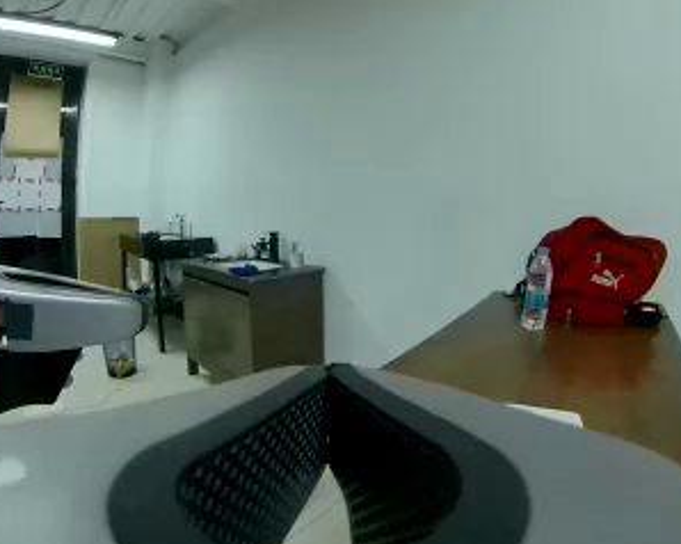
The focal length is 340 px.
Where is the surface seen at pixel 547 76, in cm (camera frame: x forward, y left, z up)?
(98.6, -74.1, 65.8)

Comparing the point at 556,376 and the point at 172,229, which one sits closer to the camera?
the point at 556,376

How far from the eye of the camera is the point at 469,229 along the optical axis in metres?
1.290

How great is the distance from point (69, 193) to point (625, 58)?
444.0cm

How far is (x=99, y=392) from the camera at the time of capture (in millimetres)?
1802

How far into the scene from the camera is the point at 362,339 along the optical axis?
1.728m

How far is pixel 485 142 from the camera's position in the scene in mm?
1185

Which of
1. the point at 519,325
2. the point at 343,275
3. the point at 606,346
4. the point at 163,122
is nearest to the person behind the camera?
the point at 606,346

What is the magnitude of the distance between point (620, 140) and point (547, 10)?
0.546m

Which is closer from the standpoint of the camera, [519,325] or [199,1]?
[519,325]

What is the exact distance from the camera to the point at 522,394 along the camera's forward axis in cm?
57.4

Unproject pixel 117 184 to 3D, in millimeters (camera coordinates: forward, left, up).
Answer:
(3183, 2365, 856)

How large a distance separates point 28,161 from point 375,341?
3.744 m

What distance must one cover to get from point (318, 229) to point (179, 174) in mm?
1839

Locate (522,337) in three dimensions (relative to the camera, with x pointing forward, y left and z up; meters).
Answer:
(0.831, -0.455, -0.175)

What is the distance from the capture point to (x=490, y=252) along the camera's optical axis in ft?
4.108

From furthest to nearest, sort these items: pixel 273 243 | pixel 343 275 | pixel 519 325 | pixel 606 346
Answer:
1. pixel 273 243
2. pixel 343 275
3. pixel 519 325
4. pixel 606 346

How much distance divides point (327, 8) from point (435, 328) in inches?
69.46

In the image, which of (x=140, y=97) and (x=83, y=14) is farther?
(x=140, y=97)

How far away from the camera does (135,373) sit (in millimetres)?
2082

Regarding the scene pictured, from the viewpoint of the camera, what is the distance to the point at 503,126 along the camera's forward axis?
1129 mm

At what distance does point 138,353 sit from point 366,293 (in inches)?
72.06

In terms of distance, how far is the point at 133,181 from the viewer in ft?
10.826
